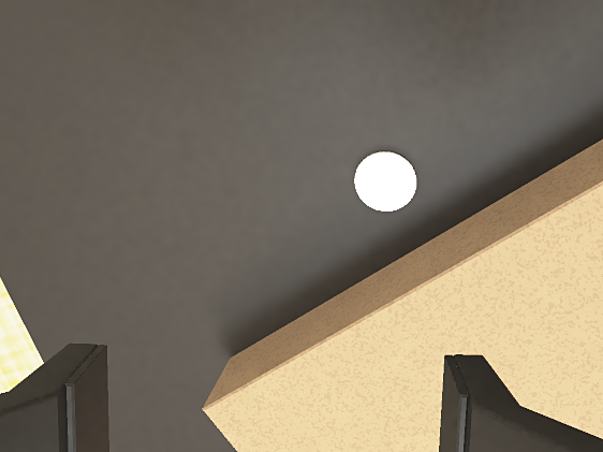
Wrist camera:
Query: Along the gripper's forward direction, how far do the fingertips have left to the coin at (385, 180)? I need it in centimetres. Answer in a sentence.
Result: Ignoring sideways offset, the coin at (385, 180) is ahead of the fingertips along the gripper's axis by 12.8 centimetres.
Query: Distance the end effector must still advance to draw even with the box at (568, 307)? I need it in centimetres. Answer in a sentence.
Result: The gripper's remaining advance to be level with the box at (568, 307) is 9.0 centimetres.
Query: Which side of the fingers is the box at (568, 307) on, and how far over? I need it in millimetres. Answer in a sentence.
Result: Centering the tool tip on the box at (568, 307) calls for a sideways translation of 85 millimetres to the right.
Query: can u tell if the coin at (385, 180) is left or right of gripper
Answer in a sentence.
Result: Relative to the gripper, the coin at (385, 180) is on the right.
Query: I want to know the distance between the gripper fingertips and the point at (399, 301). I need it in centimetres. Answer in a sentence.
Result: Distance from the claw tips to the point at (399, 301) is estimated at 10.4 centimetres.
